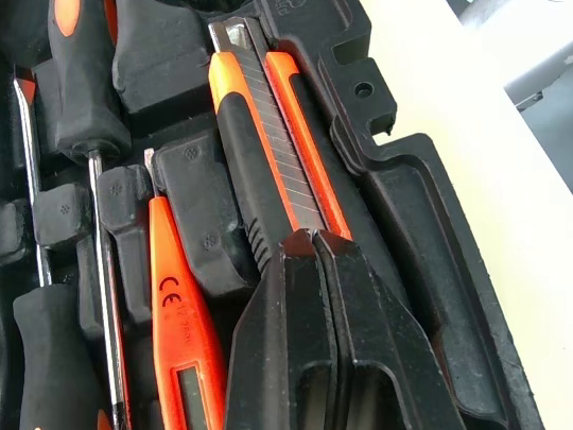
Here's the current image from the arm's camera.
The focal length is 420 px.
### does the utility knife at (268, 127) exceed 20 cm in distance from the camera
no

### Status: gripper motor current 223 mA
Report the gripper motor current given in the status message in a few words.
223 mA

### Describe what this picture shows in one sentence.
A black gripper reaches over an open black tool case holding screwdrivers and other hand tools in molded slots.

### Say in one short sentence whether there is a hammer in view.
No, there is no hammer in view.

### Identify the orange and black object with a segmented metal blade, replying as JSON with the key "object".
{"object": "utility knife"}

